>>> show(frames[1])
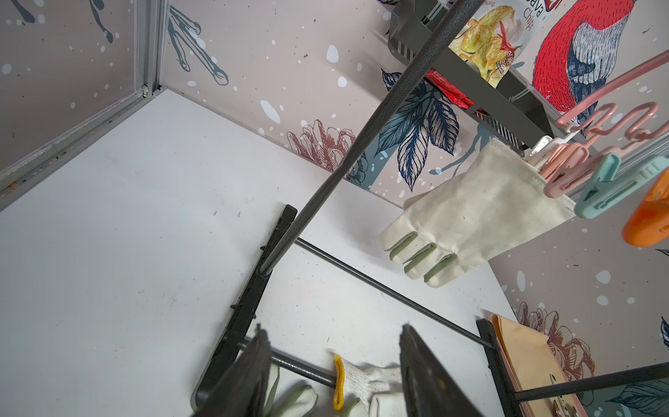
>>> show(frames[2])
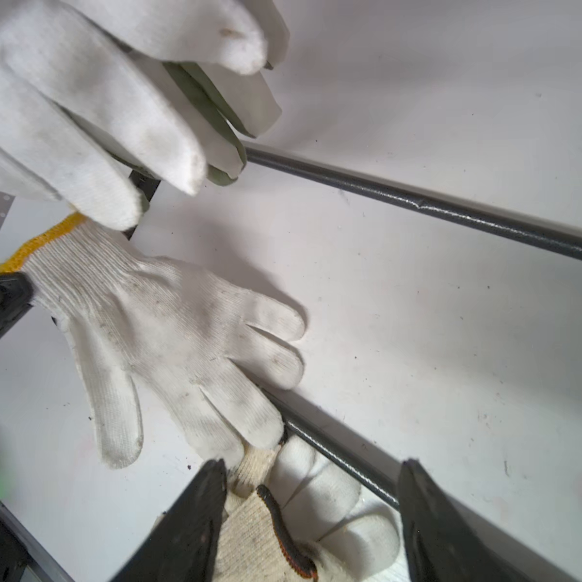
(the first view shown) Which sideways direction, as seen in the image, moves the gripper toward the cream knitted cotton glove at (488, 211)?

Right

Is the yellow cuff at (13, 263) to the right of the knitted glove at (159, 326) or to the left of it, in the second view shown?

Left

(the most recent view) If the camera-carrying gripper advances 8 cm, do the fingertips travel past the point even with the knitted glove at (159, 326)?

Nope

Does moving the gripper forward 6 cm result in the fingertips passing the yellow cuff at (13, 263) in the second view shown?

Nope

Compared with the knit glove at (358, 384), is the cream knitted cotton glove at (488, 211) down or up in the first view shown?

Up

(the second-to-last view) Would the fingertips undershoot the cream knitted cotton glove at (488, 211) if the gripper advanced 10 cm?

Yep

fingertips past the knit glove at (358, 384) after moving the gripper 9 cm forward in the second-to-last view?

Nope

